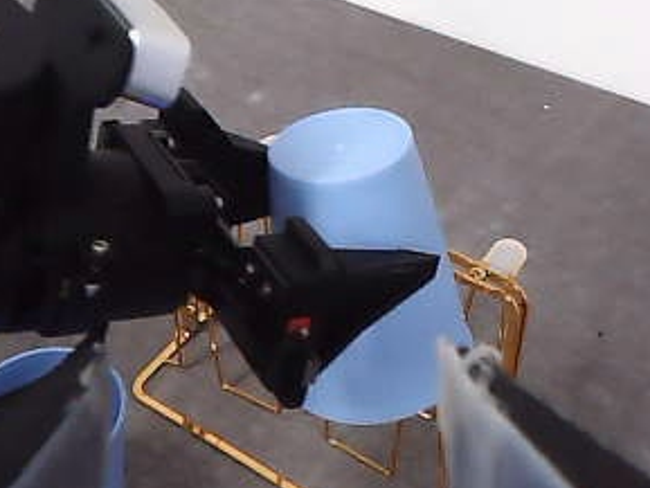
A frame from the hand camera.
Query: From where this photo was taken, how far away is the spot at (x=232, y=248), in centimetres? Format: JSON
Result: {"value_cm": 33.9}
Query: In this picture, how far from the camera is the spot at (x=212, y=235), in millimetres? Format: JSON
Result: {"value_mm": 337}
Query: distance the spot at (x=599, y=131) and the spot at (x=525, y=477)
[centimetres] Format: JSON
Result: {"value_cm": 80.4}
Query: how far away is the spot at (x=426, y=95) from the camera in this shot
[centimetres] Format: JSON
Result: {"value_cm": 90.3}
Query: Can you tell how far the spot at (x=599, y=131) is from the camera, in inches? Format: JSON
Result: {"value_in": 34.2}
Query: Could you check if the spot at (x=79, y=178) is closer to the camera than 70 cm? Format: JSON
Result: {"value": true}
